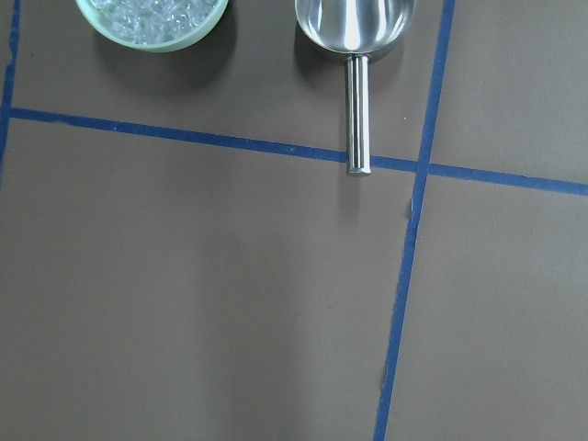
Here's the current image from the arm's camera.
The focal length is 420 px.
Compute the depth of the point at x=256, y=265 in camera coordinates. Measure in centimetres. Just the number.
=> 39.5
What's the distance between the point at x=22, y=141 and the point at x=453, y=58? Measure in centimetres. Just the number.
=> 41.1
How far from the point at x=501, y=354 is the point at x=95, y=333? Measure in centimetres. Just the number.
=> 37.9
